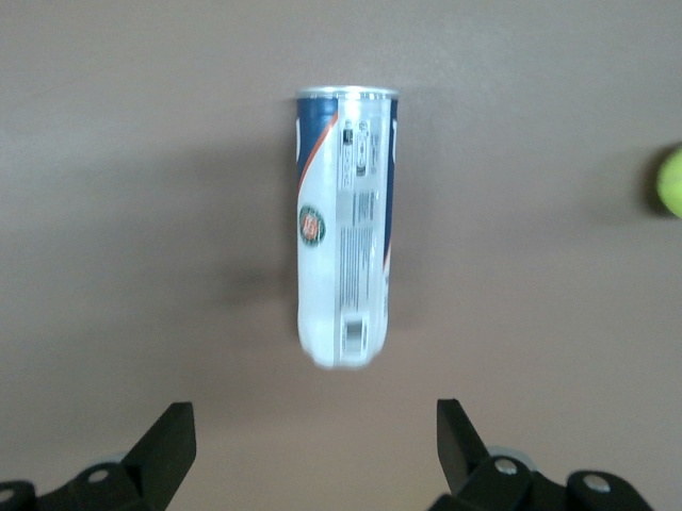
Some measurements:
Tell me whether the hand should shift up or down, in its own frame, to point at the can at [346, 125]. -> up
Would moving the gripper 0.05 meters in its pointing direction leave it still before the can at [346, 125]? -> yes
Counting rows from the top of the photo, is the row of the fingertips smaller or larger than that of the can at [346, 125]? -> larger
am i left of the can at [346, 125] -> yes
